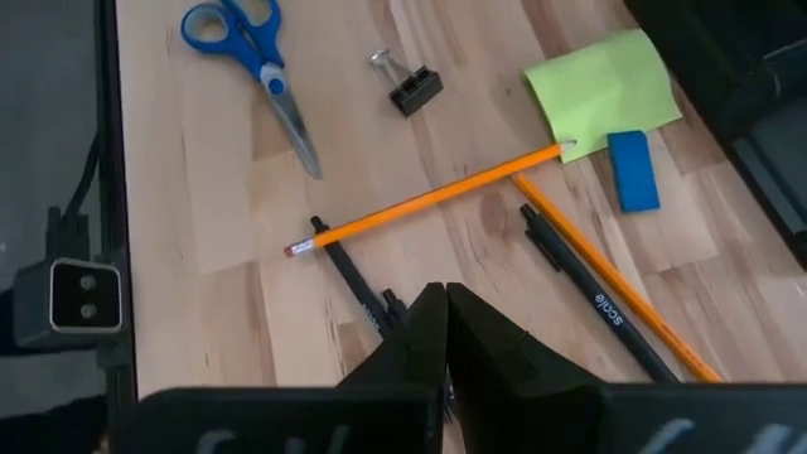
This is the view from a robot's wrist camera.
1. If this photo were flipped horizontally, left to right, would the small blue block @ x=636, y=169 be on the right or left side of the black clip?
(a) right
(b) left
b
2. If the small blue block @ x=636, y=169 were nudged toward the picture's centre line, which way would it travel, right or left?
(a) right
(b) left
b
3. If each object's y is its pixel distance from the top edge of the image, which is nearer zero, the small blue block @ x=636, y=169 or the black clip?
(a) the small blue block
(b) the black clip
b
